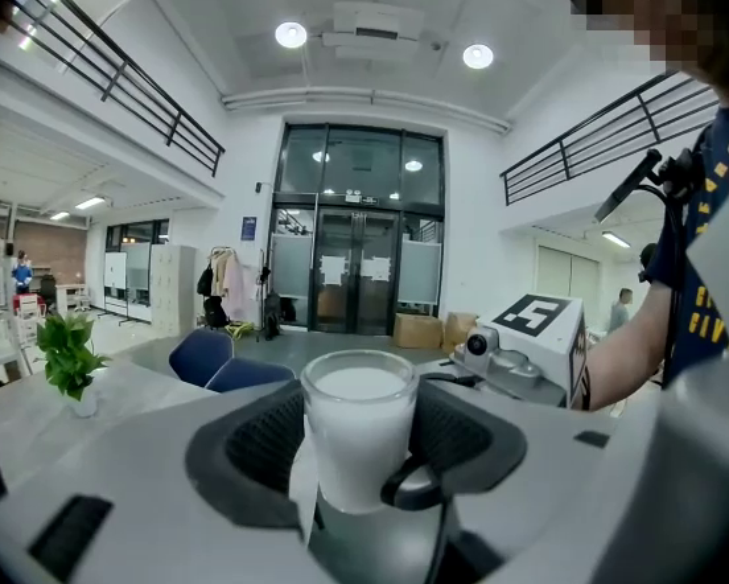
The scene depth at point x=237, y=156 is 3.3 m.
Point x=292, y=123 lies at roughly 3.6 m from the camera.
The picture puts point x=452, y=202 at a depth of 3.7 m.
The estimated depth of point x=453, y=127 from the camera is 3.5 m.
